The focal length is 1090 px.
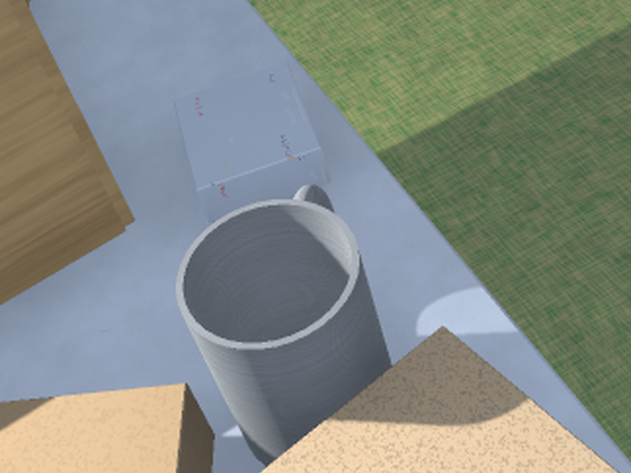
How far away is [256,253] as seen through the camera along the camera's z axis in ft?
1.608

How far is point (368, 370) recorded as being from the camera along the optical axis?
46.4 cm

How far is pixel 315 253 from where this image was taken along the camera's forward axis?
48.9 centimetres

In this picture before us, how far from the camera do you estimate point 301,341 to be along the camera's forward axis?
0.422 meters

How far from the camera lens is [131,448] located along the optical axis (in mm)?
475

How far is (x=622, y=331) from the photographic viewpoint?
1567 mm
